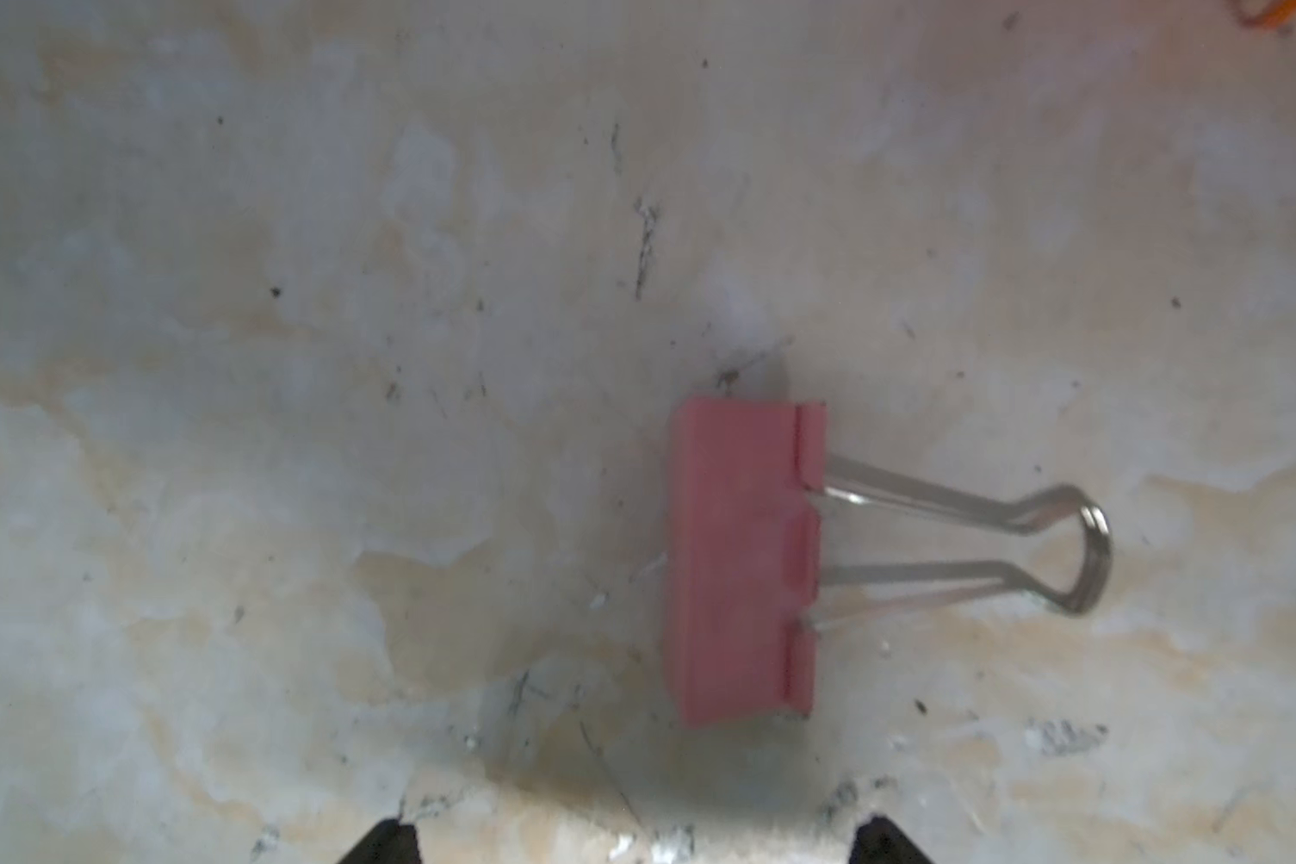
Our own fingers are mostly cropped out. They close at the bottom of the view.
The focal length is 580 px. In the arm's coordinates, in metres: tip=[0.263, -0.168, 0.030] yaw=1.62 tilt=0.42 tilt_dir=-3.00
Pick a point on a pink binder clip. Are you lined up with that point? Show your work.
Pink binder clip: at (738, 562)
Going straight down, the gripper lands at: (650, 782)
Error right in the picture ≈ 0.016 m
Error up in the picture ≈ 0.043 m
Picture right, in the arm's axes = (cos(yaw), sin(yaw)) = (cos(1.62), sin(1.62)) = (-0.049, 0.999)
Picture up, in the arm's axes = (-sin(yaw), cos(yaw)) = (-0.999, -0.049)
Move = error right × picture right + error up × picture up = 0.016 × (-0.049, 0.999) + 0.043 × (-0.999, -0.049) = (-0.044, 0.014) m
New position = tip + move = (0.263, -0.168) + (-0.044, 0.014) = (0.219, -0.154) m
Distance to move = √((-0.044)² + 0.014²) = 0.046 m
Lined up (within 0.02 m)? 0.046 ≥ 0.02, so no
